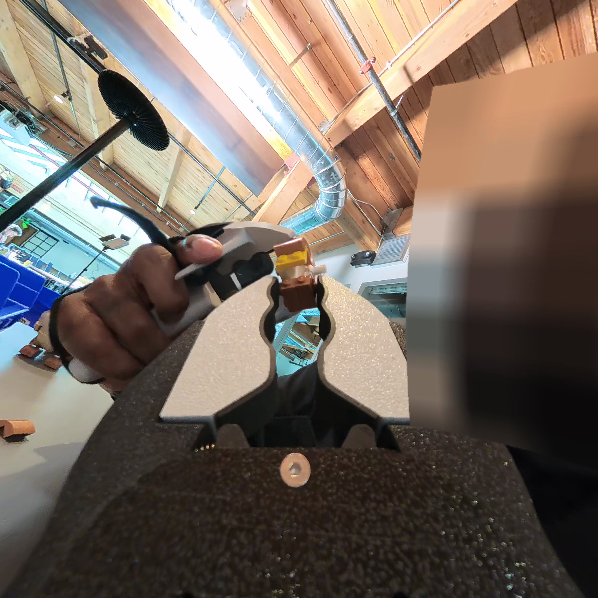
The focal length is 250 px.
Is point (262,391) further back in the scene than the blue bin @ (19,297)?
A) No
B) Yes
A
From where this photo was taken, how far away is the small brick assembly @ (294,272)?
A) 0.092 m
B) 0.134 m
B
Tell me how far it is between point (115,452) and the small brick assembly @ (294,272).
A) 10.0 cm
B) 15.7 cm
A
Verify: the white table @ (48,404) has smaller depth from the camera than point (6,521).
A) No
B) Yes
A
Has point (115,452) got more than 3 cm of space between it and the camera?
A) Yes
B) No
A
